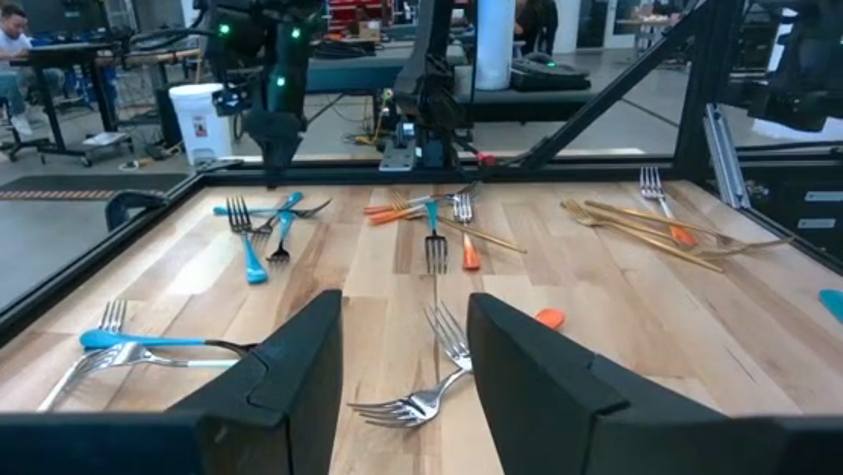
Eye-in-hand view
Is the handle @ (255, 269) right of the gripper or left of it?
Looks like left.
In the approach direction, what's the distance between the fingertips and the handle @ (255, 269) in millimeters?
Still 361 millimeters.
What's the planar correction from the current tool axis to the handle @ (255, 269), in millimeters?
Move 121 millimeters to the left and 158 millimeters down.
